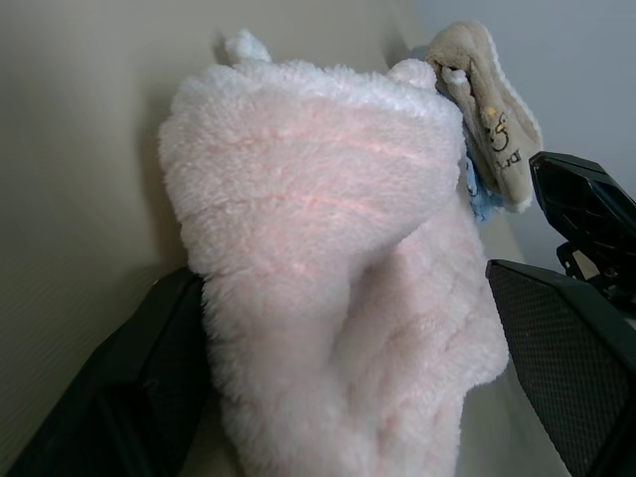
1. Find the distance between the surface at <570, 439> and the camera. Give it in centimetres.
Roughly 7 centimetres.
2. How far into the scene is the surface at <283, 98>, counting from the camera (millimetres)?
The depth is 75 millimetres.
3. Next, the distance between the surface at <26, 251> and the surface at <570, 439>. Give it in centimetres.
Just about 10 centimetres.
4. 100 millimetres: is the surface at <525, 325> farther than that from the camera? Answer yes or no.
No.
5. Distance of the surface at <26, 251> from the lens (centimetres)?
The camera is 7 centimetres from the surface at <26, 251>.
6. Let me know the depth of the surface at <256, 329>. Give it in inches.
3 inches, roughly.
